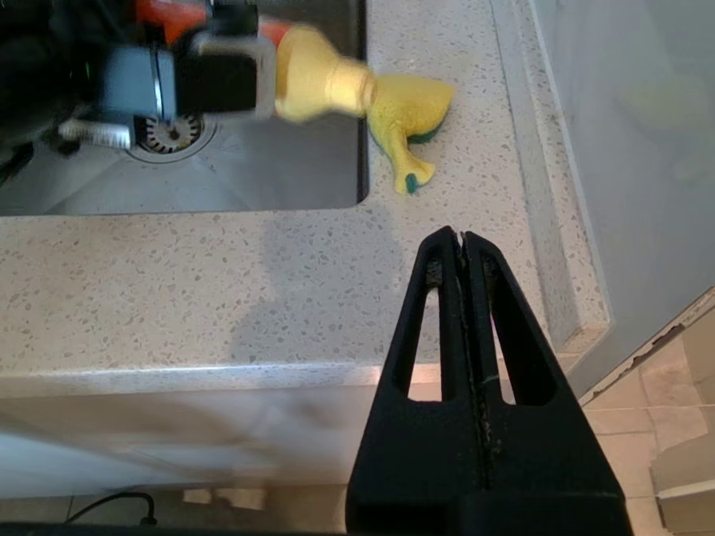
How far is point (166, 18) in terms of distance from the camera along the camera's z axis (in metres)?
0.27

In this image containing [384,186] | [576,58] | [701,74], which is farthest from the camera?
[384,186]

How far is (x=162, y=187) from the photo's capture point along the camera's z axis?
36.6 cm

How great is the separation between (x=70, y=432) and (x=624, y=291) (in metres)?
0.42

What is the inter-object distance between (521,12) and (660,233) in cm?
20.6

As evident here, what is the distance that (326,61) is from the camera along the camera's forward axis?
11.18 inches

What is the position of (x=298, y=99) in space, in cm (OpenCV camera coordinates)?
(-3.2, -9.3, 28.9)

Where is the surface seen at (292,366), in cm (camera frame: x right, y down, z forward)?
(-3.5, 5.4, 29.0)

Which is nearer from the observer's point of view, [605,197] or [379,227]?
[605,197]

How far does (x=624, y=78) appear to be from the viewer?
0.702 ft

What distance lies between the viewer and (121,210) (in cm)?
35.9

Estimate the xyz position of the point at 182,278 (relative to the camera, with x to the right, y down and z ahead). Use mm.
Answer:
(-103, 6, 320)

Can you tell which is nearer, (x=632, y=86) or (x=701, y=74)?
(x=701, y=74)

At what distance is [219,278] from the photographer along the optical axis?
1.033ft

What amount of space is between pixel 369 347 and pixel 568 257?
11.5cm

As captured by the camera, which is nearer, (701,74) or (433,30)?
(701,74)

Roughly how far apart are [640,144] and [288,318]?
7.90 inches

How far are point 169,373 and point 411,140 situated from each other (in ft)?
0.67

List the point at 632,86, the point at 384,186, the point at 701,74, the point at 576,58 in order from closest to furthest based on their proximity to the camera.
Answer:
the point at 701,74 < the point at 632,86 < the point at 576,58 < the point at 384,186

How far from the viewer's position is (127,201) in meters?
0.36

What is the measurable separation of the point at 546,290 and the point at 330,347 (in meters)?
0.12

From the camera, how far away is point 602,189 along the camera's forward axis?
0.784ft

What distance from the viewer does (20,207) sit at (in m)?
0.37
